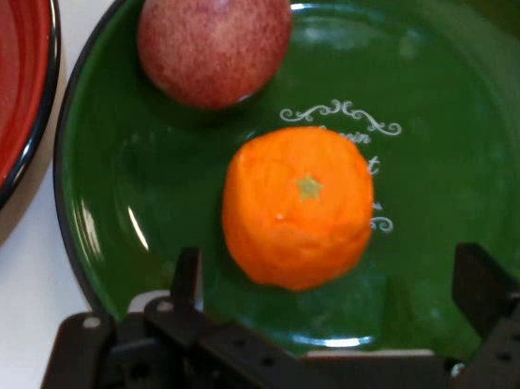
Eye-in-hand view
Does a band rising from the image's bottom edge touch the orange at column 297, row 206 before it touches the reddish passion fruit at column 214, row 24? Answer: Yes
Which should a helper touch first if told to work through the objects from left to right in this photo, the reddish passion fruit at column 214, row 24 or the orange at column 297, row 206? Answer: The reddish passion fruit
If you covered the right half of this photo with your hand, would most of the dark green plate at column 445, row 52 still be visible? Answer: No
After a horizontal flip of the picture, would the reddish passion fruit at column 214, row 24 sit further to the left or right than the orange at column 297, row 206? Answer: Right
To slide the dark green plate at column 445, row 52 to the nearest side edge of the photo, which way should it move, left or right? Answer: Right
